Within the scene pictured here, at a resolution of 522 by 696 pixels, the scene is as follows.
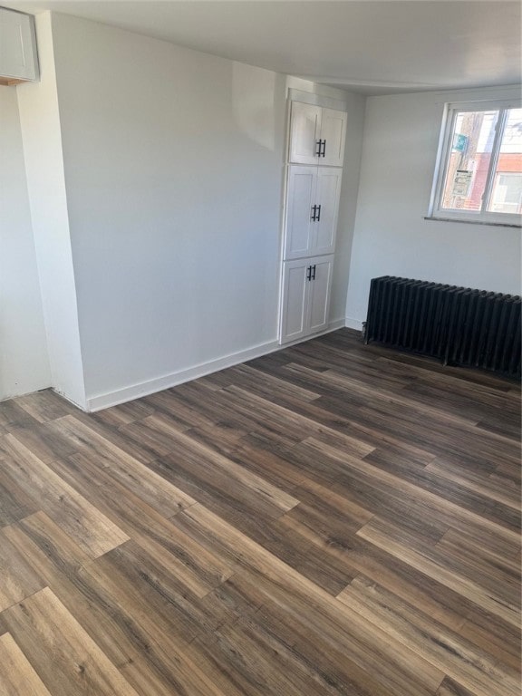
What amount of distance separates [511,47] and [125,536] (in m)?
3.28

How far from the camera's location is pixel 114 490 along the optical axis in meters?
2.42

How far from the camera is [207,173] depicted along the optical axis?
341 cm

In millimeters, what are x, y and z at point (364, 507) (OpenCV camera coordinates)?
(525, 804, 2391)

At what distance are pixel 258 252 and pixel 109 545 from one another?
8.61 ft

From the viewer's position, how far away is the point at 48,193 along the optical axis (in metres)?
2.85

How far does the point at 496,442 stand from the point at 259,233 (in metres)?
2.37

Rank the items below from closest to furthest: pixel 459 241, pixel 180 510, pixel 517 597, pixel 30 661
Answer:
pixel 30 661 < pixel 517 597 < pixel 180 510 < pixel 459 241

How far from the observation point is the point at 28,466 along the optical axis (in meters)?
2.58

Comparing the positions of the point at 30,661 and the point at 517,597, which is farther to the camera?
the point at 517,597

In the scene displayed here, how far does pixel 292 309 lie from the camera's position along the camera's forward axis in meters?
4.49

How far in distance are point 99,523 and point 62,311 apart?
1.48 metres

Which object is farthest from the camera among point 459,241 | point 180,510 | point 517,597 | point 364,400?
point 459,241

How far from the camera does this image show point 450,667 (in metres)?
1.62

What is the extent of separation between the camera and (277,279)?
14.0ft

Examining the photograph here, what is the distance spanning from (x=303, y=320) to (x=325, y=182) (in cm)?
131

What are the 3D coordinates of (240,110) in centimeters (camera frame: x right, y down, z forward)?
(-15, -175, 348)

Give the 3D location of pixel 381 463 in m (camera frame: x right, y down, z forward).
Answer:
(0.71, 0.68, 2.77)

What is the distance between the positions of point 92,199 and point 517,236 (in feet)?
11.0

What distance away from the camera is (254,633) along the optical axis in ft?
5.56

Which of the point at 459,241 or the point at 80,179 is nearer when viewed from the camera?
the point at 80,179

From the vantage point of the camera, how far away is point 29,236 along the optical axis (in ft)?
10.1

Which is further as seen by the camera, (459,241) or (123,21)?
(459,241)
